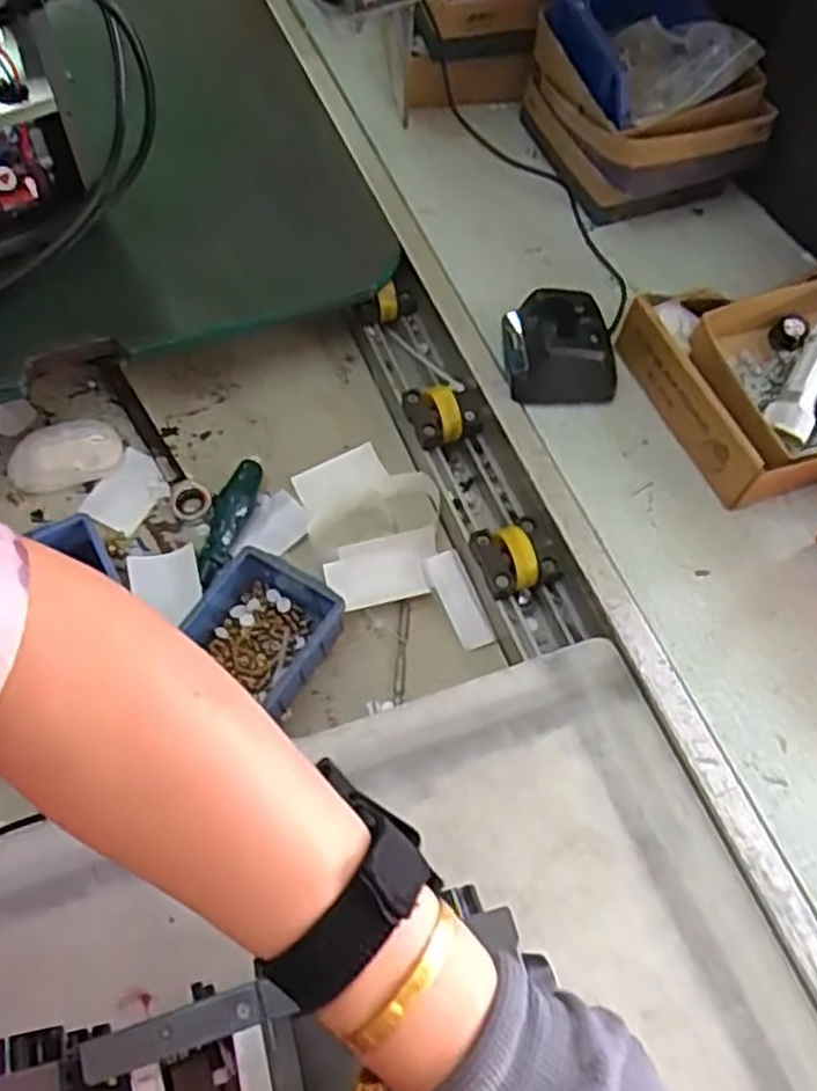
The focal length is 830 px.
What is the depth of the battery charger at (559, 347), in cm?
64.1
